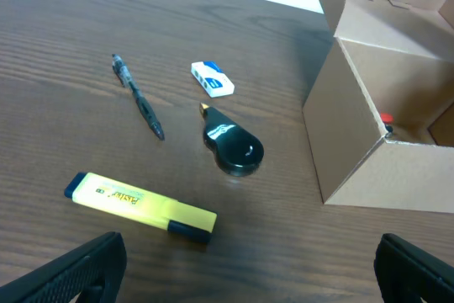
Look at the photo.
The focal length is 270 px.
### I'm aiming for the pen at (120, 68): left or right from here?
Left

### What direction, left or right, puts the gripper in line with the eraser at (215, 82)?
Left

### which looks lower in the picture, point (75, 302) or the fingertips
Point (75, 302)

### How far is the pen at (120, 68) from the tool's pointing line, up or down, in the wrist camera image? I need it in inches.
0.9 inches up

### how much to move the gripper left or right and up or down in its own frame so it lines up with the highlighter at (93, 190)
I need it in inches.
4.6 inches to the left / 1.8 inches down

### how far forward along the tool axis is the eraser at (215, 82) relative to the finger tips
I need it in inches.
Approx. 9.7 inches

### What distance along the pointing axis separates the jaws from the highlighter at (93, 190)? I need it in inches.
Approx. 4.0 inches

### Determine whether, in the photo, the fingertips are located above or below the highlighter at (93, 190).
Below

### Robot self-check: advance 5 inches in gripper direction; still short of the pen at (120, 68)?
Yes

